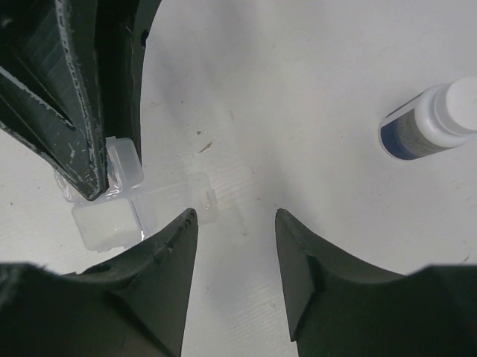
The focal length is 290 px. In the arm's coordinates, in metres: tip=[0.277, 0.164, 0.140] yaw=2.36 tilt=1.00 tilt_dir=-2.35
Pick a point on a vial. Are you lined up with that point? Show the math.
Vial: pixel (436, 122)
Spot straight below the gripper: (238, 215)
Error right in the image ≈ 0.143 m
Error up in the image ≈ 0.067 m
Image right, in the arm's axes = (cos(yaw), sin(yaw)) = (cos(2.36), sin(2.36)) = (-0.710, 0.704)
Image up, in the arm's axes = (-sin(yaw), cos(yaw)) = (-0.704, -0.710)
Move = error right · image right + error up · image up = 0.143 · (-0.710, 0.704) + 0.067 · (-0.704, -0.710) = (-0.149, 0.053) m
Goal = tip + move = (0.277, 0.164) + (-0.149, 0.053) = (0.128, 0.217) m
Distance to move = √((-0.149)² + 0.053²) = 0.158 m
Lined up (within 0.02 m)? 0.158 ≥ 0.02, so no
